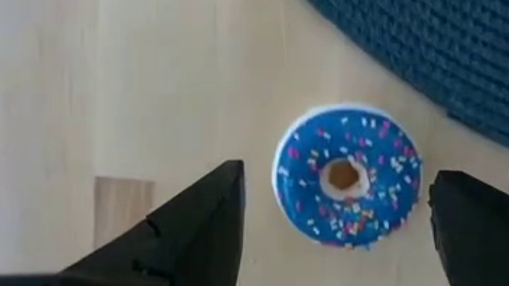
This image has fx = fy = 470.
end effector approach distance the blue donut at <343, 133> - 3.7 centimetres
